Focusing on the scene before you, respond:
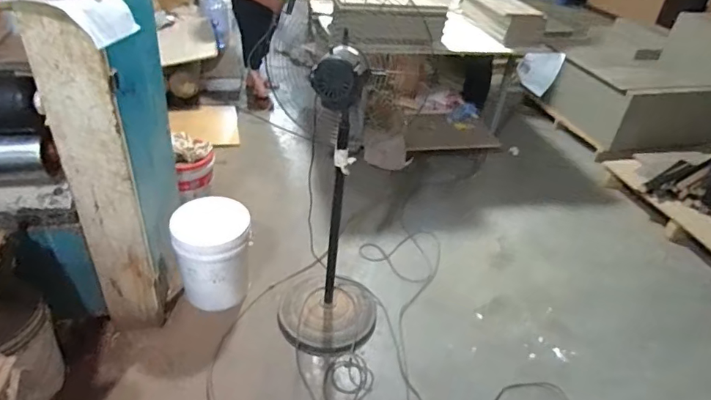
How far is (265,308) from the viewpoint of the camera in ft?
6.141

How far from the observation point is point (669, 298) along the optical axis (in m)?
2.028

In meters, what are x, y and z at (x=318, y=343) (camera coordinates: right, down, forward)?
(-0.140, 0.541, 1.794)

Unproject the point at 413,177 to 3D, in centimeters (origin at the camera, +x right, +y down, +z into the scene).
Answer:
(34.3, -13.3, 282.9)

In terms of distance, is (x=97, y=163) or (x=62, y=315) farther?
(x=62, y=315)

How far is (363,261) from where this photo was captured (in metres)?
2.149

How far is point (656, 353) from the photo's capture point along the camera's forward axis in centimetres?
184.6

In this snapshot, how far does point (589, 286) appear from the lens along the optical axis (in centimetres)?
209.2

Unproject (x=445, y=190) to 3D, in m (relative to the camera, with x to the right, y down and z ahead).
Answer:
(0.523, -0.058, 2.766)

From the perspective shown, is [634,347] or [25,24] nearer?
[25,24]

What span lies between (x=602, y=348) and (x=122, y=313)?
1.814 m

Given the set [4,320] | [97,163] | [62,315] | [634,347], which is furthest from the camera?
[634,347]

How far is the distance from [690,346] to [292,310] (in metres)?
1.566

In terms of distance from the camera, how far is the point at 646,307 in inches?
78.53

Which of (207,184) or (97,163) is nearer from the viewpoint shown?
(97,163)

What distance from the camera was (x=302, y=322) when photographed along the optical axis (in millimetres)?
1833

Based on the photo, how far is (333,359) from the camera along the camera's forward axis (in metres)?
1.764

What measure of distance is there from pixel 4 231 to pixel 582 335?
2023mm

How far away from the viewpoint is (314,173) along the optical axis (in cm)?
218.0

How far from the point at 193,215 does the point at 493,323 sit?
49.77 inches

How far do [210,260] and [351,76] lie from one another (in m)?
0.862

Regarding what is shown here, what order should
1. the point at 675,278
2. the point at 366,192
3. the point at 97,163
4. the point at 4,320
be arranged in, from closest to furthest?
the point at 97,163, the point at 4,320, the point at 675,278, the point at 366,192

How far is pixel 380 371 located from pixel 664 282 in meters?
1.347
